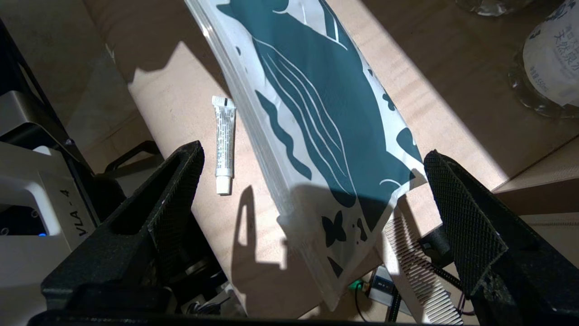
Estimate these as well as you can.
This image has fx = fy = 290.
Prompt: i need the depth for the spot at (497, 187)
Answer in a sentence.
Response: Its depth is about 0.199 m.

Prompt: Which of the spot at (458, 59) or the spot at (7, 127) is the shorter distance from the camera? Answer in a sentence.
Response: That would be the spot at (458, 59).

Prompt: For this image, determine the depth of the spot at (320, 223). Tell me briefly.
Response: Close to 0.104 m.

Prompt: What's the distance to the spot at (270, 263) from the camera position? Answer in a sentence.
Response: The spot at (270, 263) sits about 0.202 m away.

Prompt: How far are the spot at (7, 127) and the spot at (60, 202) from each other? Answer in a sentence.
Response: It's about 0.131 m.

Prompt: I'd like to know the distance between the spot at (270, 263) and the spot at (266, 270). Tell me briefly.
Response: Roughly 0.006 m in a straight line.

Prompt: From the spot at (320, 223), how far is the spot at (458, 59)? Tell me briefly.
Response: About 0.191 m apart.

